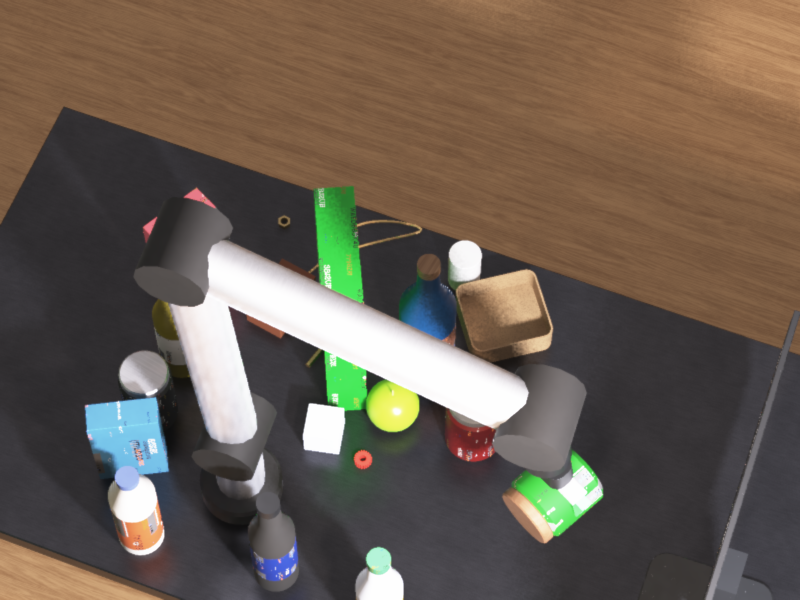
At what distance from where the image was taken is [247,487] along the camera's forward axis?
122.60 inches

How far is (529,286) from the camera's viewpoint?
10.931 ft

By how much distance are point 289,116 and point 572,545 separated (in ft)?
4.936

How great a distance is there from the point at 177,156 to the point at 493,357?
56.2 centimetres

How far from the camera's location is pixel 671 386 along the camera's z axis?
3.263m

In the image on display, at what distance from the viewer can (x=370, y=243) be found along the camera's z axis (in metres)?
3.364

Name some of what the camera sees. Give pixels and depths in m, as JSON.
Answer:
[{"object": "bottle", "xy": [379, 578], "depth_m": 2.916}, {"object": "tray", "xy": [504, 316], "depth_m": 3.310}]

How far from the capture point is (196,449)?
3.003 meters

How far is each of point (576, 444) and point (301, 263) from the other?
47.3 centimetres

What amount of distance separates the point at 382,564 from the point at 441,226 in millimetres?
1498

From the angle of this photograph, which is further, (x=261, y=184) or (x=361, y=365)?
(x=261, y=184)

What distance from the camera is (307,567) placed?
3.139 meters

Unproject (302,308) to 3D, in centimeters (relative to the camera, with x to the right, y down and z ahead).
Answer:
(-10.7, 0.9, 260.3)

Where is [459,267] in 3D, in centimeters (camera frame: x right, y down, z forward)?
(8.2, -4.5, 326.8)

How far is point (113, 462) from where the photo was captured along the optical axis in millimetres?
3154

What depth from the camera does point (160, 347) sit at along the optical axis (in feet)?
10.531

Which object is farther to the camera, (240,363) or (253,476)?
(253,476)

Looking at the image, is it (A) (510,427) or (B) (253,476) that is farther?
(B) (253,476)
